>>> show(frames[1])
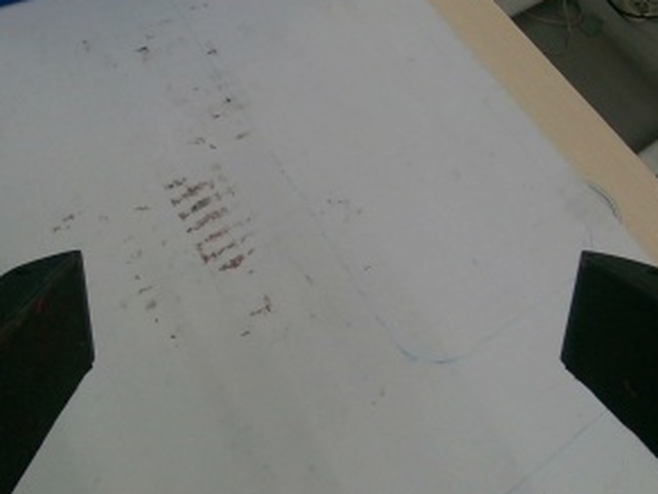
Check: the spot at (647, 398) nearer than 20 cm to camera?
yes
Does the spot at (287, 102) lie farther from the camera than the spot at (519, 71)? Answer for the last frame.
no
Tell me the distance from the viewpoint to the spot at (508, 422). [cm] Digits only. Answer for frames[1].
30.0
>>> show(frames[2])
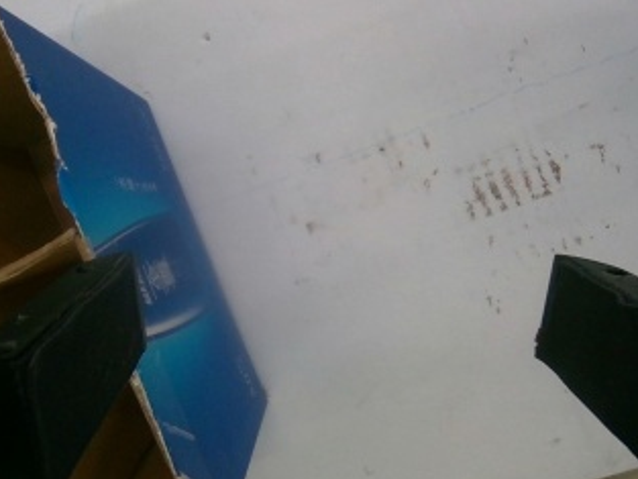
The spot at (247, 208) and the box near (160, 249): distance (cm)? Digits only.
10.0
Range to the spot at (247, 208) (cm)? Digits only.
32.9
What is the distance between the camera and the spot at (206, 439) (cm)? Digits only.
21.1
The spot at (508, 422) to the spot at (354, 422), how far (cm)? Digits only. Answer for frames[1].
9.3
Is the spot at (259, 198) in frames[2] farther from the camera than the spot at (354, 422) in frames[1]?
yes
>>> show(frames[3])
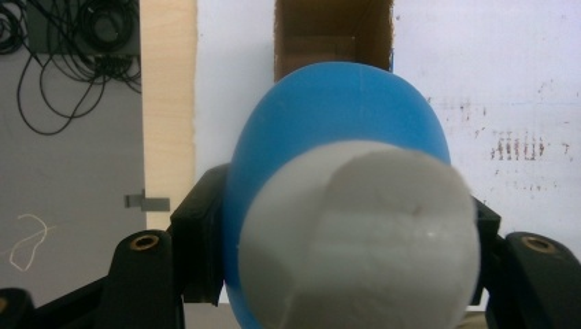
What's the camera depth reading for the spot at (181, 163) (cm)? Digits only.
44.3
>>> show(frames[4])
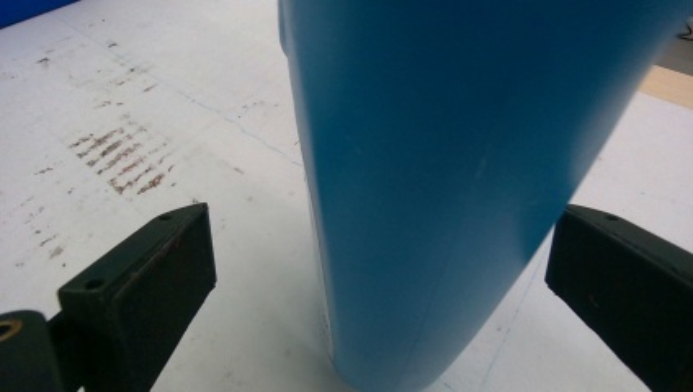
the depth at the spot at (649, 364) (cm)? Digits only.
6.7
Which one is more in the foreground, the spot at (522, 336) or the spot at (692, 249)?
spot at (522, 336)
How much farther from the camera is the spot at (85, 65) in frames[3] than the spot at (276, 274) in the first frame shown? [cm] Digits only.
74.5
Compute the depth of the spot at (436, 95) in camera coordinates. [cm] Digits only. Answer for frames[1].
39.2
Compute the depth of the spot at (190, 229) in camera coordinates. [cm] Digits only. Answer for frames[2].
31.0
